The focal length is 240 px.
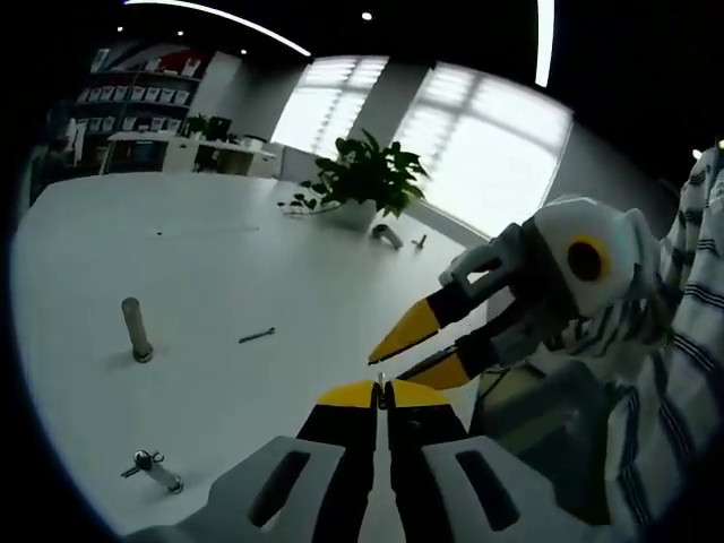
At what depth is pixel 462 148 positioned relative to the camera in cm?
213.4

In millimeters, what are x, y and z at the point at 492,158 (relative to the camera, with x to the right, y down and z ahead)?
(1157, -1190, 2011)

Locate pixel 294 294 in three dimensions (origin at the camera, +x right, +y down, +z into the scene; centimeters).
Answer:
(-13.3, 2.9, 36.3)

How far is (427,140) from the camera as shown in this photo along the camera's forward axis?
2.286 meters

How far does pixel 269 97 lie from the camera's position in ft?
11.127

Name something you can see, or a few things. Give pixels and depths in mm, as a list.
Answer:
- potted plant (362, 182): 792 mm

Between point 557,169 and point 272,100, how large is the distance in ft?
15.769

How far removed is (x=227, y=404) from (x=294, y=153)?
1.404 m

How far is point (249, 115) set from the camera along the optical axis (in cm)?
369.7

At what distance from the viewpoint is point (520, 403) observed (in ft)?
0.767

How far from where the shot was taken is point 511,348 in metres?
0.127

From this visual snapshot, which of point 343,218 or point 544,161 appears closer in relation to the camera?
point 343,218

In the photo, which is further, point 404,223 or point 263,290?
point 404,223

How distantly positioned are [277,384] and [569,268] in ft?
0.865

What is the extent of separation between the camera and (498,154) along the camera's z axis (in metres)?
1.973

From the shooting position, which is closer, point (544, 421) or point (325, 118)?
point (544, 421)

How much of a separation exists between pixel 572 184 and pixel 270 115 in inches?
188.98

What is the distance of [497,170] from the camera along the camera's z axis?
201.8cm
